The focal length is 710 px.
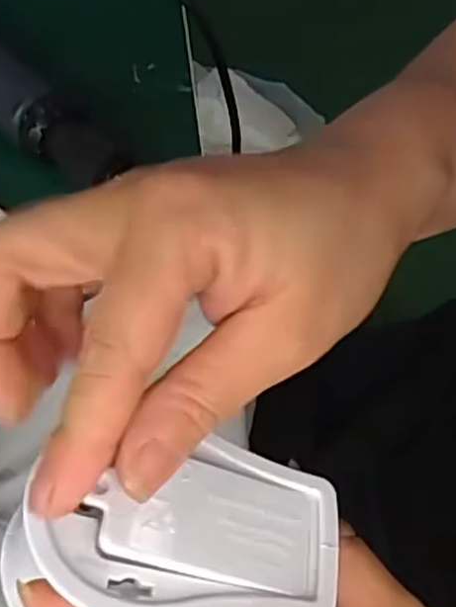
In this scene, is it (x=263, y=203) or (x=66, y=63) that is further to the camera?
(x=66, y=63)

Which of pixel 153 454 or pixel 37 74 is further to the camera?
pixel 37 74

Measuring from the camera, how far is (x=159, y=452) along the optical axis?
0.183 meters

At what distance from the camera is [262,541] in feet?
0.644

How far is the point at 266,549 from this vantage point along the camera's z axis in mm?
195

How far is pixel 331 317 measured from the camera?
0.644ft

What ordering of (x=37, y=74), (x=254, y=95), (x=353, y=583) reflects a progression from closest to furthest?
(x=353, y=583) → (x=37, y=74) → (x=254, y=95)

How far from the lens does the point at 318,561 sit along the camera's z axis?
198 millimetres

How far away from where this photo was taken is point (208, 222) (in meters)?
0.178

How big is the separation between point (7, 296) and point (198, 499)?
7.6 cm

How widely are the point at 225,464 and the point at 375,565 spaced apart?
0.060m

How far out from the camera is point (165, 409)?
185 mm

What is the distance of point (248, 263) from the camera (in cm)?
18.3

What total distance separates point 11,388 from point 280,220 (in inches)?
3.32

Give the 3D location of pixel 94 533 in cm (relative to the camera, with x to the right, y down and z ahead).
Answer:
(-3.6, 6.2, 18.6)

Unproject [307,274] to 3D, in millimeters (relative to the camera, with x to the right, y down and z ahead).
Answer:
(21, -7, 188)

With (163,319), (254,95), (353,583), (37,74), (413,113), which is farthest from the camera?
(254,95)

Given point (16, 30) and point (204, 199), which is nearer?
point (204, 199)

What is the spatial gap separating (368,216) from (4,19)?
0.320m

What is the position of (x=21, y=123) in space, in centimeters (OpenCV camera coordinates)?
(-10.9, -9.3, 38.7)

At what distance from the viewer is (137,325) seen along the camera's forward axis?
173 millimetres

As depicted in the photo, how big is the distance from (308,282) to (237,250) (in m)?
0.022
